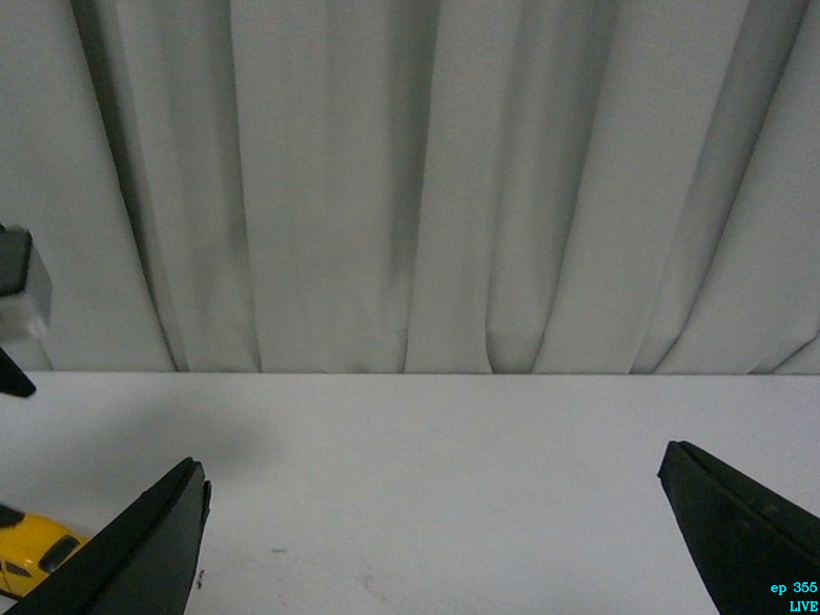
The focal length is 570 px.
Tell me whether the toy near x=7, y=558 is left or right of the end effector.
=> Left
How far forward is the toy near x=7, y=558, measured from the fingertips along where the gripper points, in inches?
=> 6.2 inches
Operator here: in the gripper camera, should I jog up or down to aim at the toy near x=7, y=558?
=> Down
